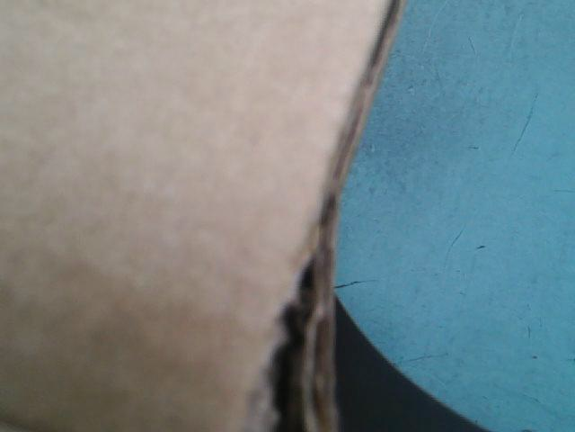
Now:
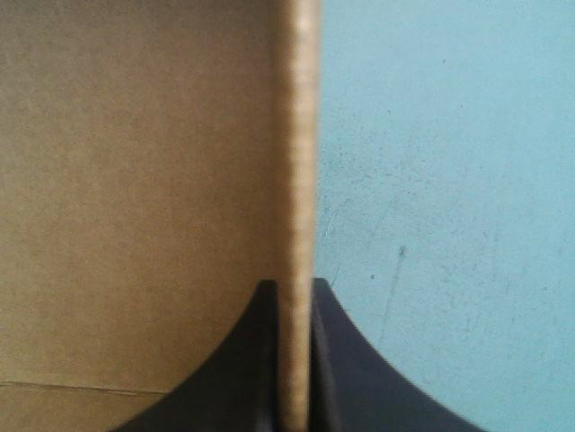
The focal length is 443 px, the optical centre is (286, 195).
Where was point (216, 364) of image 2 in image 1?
on the gripper
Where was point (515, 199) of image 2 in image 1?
out of view
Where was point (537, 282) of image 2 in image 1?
out of view
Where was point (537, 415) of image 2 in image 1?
out of view
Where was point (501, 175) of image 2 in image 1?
out of view
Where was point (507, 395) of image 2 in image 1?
out of view
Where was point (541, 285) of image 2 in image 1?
out of view
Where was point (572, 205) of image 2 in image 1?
out of view
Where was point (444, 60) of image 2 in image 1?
out of view
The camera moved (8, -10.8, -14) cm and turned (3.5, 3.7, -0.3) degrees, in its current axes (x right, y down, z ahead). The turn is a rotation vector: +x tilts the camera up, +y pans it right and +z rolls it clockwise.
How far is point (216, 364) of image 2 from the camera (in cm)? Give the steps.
In image 1: it moves with the camera, so can't triangulate
Depth by eye ≈ 7.8 cm
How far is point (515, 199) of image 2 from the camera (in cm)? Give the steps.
In image 1: out of view, so can't triangulate
Depth by eye ≈ 43.2 cm
